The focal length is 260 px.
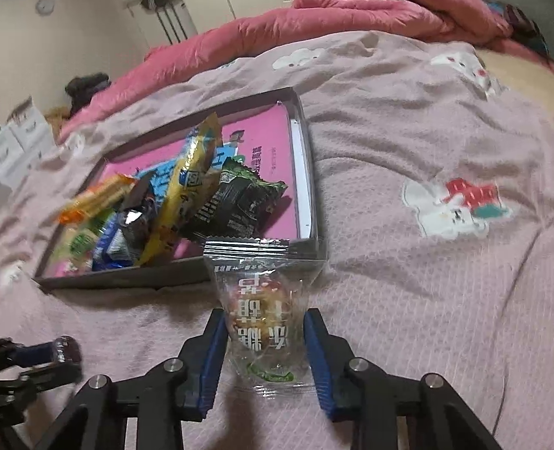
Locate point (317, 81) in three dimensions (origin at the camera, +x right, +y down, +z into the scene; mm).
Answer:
(55, -193, 304)

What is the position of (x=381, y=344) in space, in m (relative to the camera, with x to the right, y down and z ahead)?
(0.051, 0.057, 0.108)

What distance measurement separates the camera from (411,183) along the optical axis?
0.185 meters

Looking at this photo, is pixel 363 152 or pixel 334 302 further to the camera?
pixel 363 152

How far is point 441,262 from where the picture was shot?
0.406 feet

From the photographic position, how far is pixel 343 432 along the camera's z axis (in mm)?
85

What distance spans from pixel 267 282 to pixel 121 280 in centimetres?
12.7

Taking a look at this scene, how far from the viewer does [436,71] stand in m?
0.240

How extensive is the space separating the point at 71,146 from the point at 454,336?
30.10 inches

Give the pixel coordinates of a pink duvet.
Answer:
(354, 11)

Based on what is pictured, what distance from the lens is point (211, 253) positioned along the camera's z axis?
0.127m

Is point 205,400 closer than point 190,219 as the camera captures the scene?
Yes

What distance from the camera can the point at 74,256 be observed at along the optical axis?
183 millimetres

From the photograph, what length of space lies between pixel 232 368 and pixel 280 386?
0.031m

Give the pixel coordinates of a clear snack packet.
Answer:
[264, 313]

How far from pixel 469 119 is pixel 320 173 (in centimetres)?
17.9

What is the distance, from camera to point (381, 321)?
0.380 ft

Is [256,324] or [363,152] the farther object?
[363,152]

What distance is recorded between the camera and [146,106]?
44.9 centimetres
